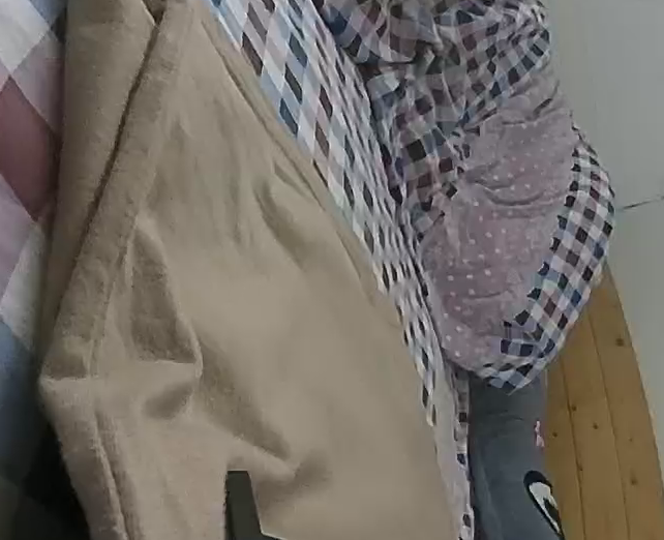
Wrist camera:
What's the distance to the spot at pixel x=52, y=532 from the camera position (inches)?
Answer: Roughly 4.5 inches.
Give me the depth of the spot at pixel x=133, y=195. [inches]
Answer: The spot at pixel x=133, y=195 sits about 5.4 inches away.
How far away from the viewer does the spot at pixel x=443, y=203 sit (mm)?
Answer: Its depth is about 918 millimetres.
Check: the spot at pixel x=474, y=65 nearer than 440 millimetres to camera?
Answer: No.
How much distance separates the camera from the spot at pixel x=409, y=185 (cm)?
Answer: It's about 84.1 centimetres away.
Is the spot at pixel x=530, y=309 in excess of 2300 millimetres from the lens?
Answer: No.
